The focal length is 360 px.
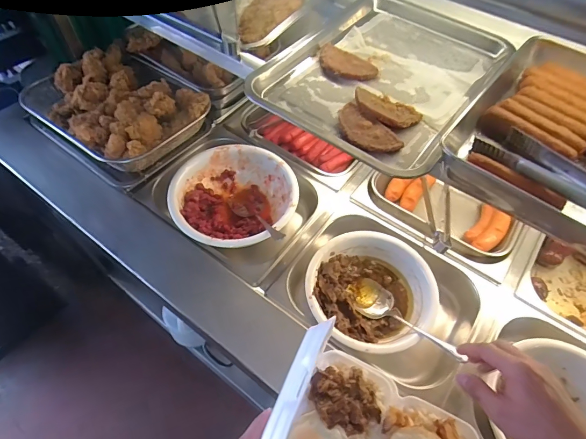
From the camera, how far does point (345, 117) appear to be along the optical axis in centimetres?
44.0

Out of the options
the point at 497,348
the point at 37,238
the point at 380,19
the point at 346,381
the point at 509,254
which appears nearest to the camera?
the point at 497,348

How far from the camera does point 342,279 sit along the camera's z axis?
65.4 cm

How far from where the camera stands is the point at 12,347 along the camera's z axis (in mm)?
1268

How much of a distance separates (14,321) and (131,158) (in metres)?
1.042

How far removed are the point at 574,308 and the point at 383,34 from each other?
1.934ft

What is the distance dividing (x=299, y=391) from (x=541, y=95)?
18.22 inches

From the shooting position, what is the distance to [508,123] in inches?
16.80

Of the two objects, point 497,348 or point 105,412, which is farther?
point 105,412

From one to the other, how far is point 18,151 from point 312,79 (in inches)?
24.65

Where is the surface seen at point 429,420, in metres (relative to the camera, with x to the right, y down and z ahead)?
(0.179, 0.265, 0.463)

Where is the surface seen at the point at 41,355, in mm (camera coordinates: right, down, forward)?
(-909, 494, 1284)

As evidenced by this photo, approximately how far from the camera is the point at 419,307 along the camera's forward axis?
617 mm

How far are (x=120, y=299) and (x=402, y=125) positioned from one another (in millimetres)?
1318

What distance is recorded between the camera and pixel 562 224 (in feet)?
1.108

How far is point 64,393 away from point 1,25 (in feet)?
3.847

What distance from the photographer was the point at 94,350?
4.307 feet

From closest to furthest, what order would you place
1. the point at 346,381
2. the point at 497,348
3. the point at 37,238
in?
the point at 497,348 < the point at 346,381 < the point at 37,238

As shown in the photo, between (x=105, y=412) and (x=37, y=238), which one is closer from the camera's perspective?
(x=105, y=412)

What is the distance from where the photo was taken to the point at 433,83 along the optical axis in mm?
496

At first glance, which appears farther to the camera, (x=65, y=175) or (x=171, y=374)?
(x=171, y=374)

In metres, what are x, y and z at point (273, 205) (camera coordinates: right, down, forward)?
(-0.041, -0.028, 0.756)

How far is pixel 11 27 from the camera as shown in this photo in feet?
3.551
